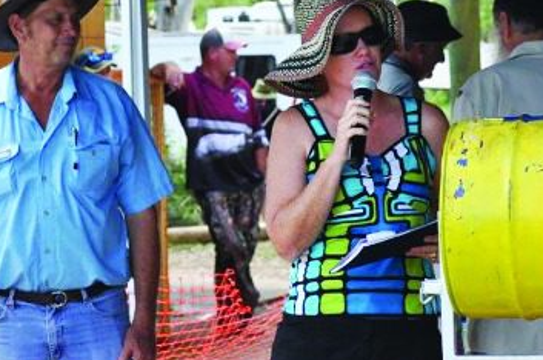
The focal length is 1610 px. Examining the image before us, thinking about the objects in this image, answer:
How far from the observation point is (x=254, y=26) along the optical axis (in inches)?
841

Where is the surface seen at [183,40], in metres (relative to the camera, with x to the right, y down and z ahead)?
(-1.07, -1.69, 19.56)

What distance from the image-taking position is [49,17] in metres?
4.74

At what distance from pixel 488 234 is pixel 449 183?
0.52 ft

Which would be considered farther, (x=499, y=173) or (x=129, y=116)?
(x=129, y=116)

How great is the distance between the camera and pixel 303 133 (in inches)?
165

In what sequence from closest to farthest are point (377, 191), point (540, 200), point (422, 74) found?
point (540, 200) < point (377, 191) < point (422, 74)

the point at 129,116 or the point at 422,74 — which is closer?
the point at 129,116

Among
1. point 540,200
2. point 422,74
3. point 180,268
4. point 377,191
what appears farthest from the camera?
point 180,268

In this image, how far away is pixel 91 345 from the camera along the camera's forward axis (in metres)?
4.65

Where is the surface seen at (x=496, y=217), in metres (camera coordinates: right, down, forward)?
(0.49, 0.08, 3.50)

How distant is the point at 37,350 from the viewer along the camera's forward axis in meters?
4.62

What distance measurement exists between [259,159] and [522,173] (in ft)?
26.5

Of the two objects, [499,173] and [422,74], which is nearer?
[499,173]

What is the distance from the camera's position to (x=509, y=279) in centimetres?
351

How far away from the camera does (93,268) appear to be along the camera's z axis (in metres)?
4.64

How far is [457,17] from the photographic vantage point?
1480 cm

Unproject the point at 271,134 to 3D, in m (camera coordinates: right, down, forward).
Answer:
(0.00, -0.12, 4.29)

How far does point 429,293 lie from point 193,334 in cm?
704

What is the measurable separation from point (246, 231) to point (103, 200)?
6.66 meters

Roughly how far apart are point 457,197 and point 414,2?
313cm

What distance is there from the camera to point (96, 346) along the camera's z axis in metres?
4.65

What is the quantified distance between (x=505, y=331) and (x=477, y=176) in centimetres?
103
